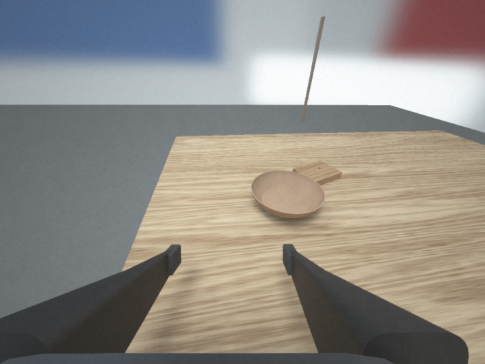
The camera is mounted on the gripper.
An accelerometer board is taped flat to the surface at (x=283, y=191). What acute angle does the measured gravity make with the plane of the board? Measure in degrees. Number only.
90
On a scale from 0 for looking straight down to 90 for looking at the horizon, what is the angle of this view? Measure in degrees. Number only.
56
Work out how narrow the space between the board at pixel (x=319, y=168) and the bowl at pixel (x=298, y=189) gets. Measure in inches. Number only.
0.7
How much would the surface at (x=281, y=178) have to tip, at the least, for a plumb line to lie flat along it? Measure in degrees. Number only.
38
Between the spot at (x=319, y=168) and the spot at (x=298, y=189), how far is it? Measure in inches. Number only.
2.9
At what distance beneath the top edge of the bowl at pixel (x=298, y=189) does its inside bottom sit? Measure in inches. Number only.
0.7
